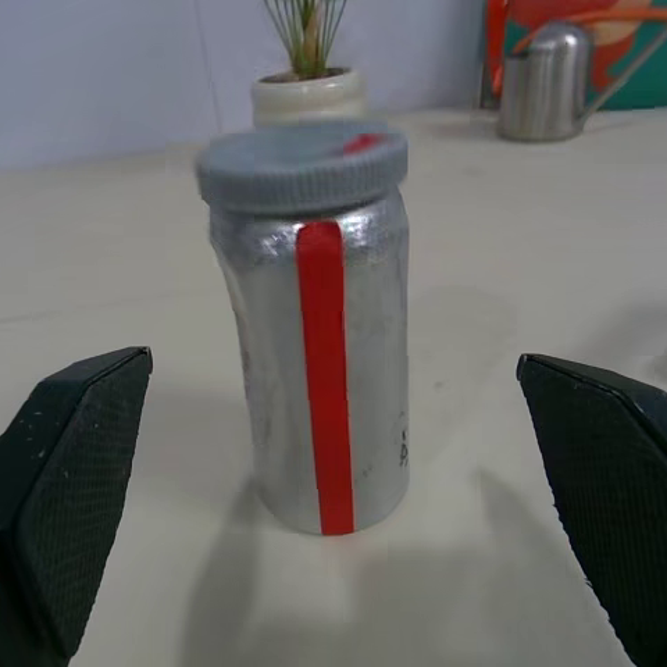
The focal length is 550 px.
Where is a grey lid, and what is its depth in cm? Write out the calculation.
Location: (328, 166)
Opposite edges: (197, 179), (406, 157)
Span in the image = √((406 - 197)² + (179 - 157)²) = 210 px
Physical span ≈ 4.6 cm
Depth = focal length · physical span / span in the image = 550 · 4.6 / 210 = 12.0 cm
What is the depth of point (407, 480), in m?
0.17
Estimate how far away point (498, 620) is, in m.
0.13
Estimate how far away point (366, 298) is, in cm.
12.4
